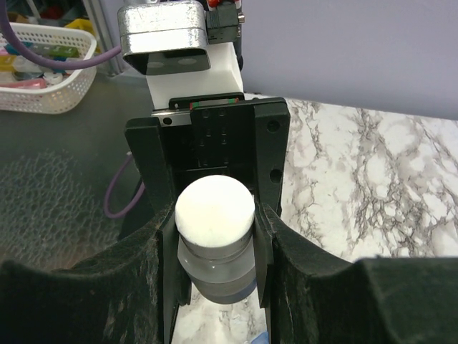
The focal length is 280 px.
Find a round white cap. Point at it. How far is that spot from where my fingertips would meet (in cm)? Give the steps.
Where the fingertips would meet: at (217, 208), depth ~ 14.9 cm
Round white cap: at (215, 207), depth ~ 13.4 cm
Ahead = object depth - fingertip depth = 13.4 - 14.9 = -1.5 cm
Right of the fingertips ~ 0.0 cm
Down from the fingertips ~ -0.2 cm
Straight-line distance = sqrt(ahead**2 + right**2 + down**2) = sqrt((-1.5)**2 + 0.0**2 + (-0.2)**2) = 1.5 cm
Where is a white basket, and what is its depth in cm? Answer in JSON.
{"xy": [56, 99], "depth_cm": 60.0}
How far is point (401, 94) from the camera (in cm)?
70.7
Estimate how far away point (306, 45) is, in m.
0.639
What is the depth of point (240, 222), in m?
0.129
